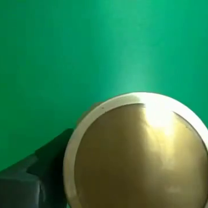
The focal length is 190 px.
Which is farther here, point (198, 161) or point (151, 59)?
point (151, 59)

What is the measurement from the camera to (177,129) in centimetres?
7.3

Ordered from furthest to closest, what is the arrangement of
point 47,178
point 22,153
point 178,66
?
1. point 178,66
2. point 22,153
3. point 47,178

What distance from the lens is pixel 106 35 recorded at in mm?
196

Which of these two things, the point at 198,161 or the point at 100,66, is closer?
the point at 198,161

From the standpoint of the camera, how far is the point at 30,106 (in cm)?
18.2

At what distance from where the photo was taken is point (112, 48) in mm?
195

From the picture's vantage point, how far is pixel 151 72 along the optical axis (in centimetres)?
19.4

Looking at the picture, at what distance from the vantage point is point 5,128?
7.02 inches

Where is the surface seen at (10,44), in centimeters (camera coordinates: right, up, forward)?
(-9.3, 5.9, 19.0)

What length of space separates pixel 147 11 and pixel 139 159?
0.182 metres

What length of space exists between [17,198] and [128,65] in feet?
0.540

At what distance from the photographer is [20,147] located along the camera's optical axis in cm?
17.7

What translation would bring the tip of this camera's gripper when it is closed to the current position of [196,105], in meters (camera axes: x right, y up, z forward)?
(0.082, 0.018, 0.083)

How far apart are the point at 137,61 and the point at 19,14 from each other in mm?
130

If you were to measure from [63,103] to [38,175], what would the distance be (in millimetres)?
127

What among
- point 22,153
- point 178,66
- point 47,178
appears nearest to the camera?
point 47,178

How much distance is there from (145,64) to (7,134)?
0.151 metres

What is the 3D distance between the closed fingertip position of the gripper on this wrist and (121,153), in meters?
0.037

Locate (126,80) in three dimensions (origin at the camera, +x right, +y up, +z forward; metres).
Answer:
(0.023, 0.024, 0.191)

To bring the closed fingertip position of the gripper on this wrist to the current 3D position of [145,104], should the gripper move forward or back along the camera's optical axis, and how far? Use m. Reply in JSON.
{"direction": "back", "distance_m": 0.034}

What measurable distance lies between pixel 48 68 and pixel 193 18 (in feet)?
0.548

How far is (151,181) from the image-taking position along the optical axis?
7.0 cm

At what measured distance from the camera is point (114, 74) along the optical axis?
0.191 metres

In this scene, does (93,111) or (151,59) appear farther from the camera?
(151,59)

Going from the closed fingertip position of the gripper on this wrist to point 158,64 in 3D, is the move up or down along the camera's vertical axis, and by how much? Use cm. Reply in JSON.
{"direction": "up", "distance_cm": 6.0}

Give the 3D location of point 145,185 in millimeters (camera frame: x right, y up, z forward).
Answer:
(16, -31, 70)
